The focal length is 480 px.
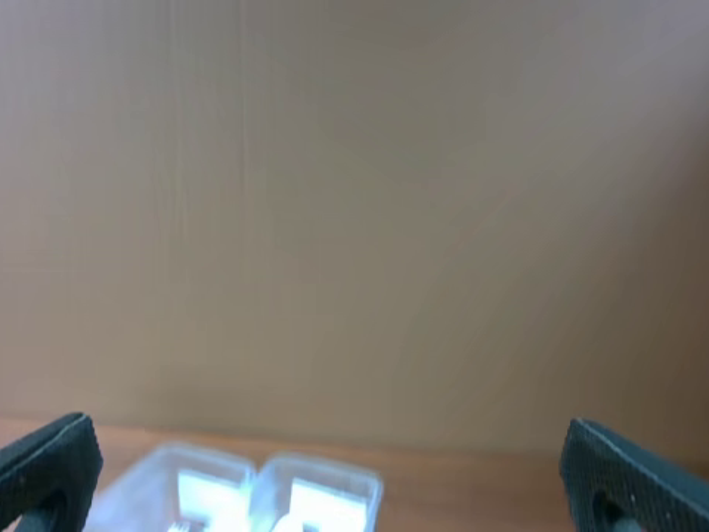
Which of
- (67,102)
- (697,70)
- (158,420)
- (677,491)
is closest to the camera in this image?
(677,491)

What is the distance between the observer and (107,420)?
0.747 meters

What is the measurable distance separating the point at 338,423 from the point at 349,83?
0.469 m

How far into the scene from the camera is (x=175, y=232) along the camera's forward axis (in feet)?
2.116

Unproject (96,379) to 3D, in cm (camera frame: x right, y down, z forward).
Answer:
(-40.4, 17.7, 72.8)

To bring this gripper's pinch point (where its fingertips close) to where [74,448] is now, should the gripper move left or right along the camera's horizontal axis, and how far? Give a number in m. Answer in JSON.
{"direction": "left", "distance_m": 0.046}

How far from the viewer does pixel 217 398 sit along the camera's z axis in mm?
716

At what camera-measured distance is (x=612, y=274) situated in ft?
1.991

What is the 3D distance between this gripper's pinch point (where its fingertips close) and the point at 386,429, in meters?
0.640

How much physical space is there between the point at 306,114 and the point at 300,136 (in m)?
0.028

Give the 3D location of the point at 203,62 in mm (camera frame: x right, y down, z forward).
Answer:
(-187, -250, 577)

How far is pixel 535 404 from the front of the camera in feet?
2.188

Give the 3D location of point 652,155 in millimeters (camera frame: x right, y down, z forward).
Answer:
(342, -127, 565)

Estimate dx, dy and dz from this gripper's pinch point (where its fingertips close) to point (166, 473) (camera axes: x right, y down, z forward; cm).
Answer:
(-21.1, 20.4, 44.2)

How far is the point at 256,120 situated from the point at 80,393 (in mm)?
519

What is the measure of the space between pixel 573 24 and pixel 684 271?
0.321m

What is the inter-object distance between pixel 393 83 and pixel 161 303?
437 millimetres

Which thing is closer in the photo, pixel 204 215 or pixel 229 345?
pixel 204 215

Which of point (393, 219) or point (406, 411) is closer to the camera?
point (393, 219)

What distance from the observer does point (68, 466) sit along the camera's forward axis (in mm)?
82

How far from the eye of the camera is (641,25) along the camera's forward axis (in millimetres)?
529

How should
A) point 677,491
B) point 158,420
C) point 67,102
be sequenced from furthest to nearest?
1. point 158,420
2. point 67,102
3. point 677,491

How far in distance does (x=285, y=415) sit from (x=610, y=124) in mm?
573

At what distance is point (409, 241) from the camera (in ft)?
2.031

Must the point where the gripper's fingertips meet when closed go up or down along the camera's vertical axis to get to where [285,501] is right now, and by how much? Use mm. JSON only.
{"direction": "down", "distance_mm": 233}

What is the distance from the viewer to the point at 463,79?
1.837 feet

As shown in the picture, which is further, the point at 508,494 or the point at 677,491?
the point at 508,494
